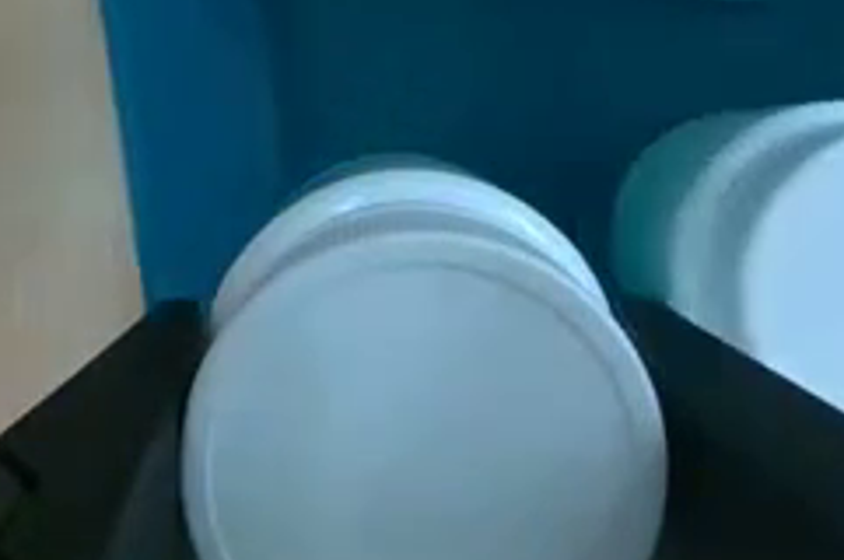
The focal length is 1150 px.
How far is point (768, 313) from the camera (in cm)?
12.1
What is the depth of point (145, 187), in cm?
14.7
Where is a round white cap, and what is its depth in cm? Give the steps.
Pixel: (425, 421)
Opposite edges: (183, 469), (663, 469)
Apparent size = 663 − 183 = 480 px
Real size ≈ 3.5 cm
Distance = focal length × real size ÷ apparent size = 1150 × 3.5 ÷ 480 = 8.4 cm
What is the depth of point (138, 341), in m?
0.096
